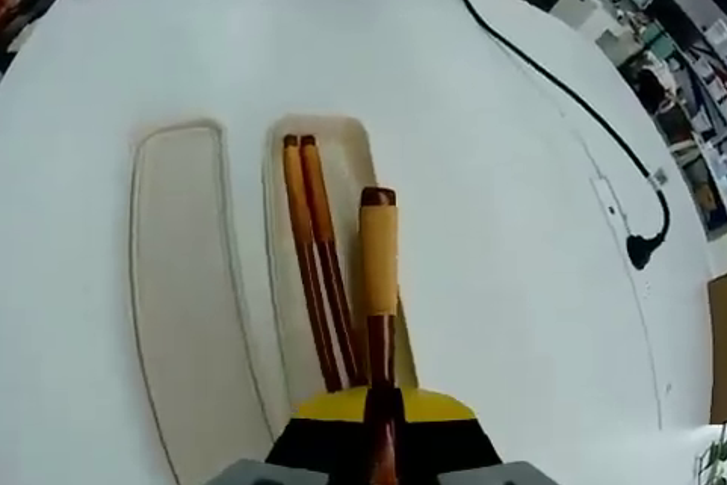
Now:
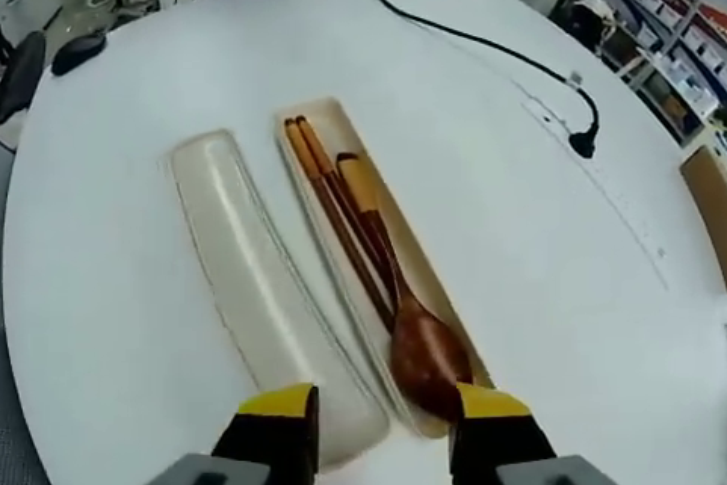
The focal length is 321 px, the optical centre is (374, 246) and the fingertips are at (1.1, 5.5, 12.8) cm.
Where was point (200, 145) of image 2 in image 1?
[179, 138]
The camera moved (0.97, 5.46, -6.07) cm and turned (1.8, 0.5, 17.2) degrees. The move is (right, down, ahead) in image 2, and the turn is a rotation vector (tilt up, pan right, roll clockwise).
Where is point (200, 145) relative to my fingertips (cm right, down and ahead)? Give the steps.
Same point in image 1: (179, 138)
Lens distortion: too large to triangulate
Depth by eye ≈ 21.4 cm
Right of the camera ≈ -13.6 cm
Down from the camera ≈ -7.9 cm
Offset = (right, down, depth) − fingertips = (-13.6, -7.9, 21.4) − (1.1, 5.5, 12.8) = (-14.7, -13.4, 8.6) cm
Between the fingers? no
